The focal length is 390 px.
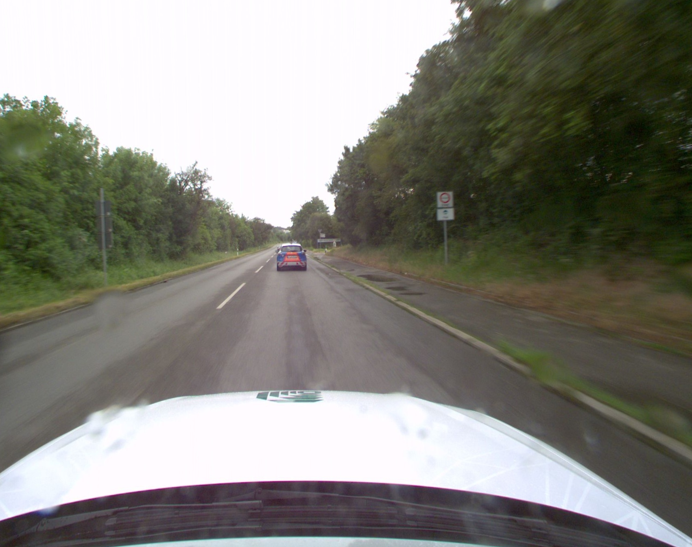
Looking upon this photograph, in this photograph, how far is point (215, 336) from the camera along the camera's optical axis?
652 cm

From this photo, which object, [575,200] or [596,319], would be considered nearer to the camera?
[596,319]

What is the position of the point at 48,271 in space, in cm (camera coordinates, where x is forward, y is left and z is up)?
(1377, 1163, 3)

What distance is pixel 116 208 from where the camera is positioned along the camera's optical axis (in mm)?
23385

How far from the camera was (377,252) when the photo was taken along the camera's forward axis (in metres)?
24.7

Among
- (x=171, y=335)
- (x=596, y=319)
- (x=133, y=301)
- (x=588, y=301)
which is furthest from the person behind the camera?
(x=133, y=301)

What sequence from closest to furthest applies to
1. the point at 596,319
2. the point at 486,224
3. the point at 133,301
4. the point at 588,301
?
1. the point at 596,319
2. the point at 588,301
3. the point at 133,301
4. the point at 486,224

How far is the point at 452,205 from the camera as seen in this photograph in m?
15.3

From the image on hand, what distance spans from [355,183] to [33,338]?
29.3 metres

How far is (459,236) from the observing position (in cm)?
1783

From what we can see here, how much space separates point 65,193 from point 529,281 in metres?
20.8

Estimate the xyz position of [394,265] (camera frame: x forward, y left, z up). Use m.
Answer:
(19.63, -2.15, 0.40)

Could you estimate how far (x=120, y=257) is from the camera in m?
22.6

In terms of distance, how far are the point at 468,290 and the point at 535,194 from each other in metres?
3.71

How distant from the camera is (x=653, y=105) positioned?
746 cm

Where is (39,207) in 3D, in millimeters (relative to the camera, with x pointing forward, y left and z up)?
(14835, 13092, 2720)

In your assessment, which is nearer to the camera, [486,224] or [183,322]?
[183,322]

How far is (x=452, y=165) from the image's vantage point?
16.7 meters

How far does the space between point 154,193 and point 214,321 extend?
26021 millimetres

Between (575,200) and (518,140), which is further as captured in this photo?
(575,200)

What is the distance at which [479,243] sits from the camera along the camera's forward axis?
15062 mm

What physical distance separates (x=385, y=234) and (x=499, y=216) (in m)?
12.2

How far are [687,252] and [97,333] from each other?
10377 mm
